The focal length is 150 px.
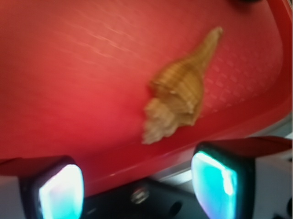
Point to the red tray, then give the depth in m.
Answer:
(69, 69), 0.096 m

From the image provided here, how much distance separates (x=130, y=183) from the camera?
95 millimetres

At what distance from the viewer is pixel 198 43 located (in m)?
0.101

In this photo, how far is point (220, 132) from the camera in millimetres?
94

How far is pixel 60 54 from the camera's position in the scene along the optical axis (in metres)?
0.094

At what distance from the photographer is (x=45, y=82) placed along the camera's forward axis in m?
0.096

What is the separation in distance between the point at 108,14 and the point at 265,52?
0.118 meters

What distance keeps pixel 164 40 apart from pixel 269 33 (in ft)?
0.275

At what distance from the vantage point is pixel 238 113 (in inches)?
3.97

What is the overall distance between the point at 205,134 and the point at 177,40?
6.5cm

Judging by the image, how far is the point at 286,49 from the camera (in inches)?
4.07

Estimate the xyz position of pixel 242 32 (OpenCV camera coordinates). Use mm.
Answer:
(75, -57, 101)

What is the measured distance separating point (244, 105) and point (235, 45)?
1.71 inches

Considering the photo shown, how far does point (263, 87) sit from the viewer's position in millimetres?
108

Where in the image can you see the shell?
[176, 94]

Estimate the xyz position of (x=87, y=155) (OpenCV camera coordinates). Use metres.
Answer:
(-0.036, 0.031, 0.107)
